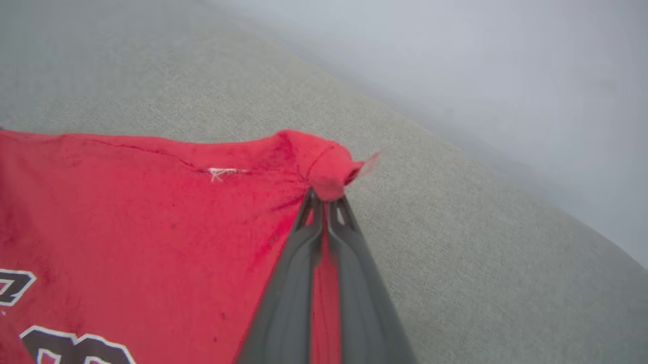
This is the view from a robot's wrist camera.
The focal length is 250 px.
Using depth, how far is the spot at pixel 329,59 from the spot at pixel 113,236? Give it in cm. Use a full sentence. The spot at pixel 329,59 and the spot at pixel 113,236 sit about 48.2 centimeters from each other.
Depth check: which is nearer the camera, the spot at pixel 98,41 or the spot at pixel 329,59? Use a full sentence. In the comparison between the spot at pixel 98,41 and the spot at pixel 329,59, the closer to the camera is the spot at pixel 98,41.
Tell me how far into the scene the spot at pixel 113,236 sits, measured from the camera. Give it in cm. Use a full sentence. The scene depth at the spot at pixel 113,236 is 19.4 centimeters.
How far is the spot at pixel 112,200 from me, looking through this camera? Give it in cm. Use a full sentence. The distance between the lens and the spot at pixel 112,200 is 19.3 centimeters.
